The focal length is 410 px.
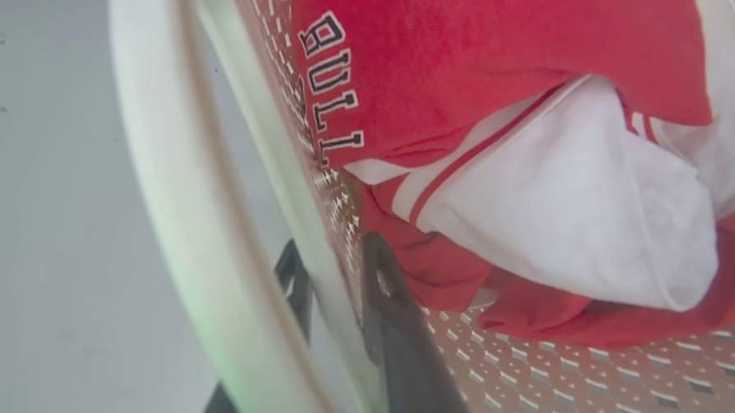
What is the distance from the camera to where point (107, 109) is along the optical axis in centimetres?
30.0

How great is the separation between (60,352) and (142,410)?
0.083 m

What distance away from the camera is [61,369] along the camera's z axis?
312 mm

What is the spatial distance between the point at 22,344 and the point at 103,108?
0.206 m

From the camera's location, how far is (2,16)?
287mm

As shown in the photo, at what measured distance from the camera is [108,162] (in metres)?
0.304

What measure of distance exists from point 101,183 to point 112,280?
0.078m

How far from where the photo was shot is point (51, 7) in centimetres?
29.0

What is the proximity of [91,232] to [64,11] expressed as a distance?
0.556 ft

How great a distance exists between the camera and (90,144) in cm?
30.2

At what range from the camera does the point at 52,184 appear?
30.3 centimetres

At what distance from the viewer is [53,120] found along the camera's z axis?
0.298 metres

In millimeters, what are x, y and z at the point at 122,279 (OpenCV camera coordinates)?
(-197, 58, 312)

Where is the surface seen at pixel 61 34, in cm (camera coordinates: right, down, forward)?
(-23.1, -13.1, 29.3)

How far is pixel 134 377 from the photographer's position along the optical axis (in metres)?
0.317

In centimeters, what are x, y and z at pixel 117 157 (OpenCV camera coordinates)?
(-19.3, -3.8, 30.4)

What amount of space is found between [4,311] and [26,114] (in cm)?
16.2
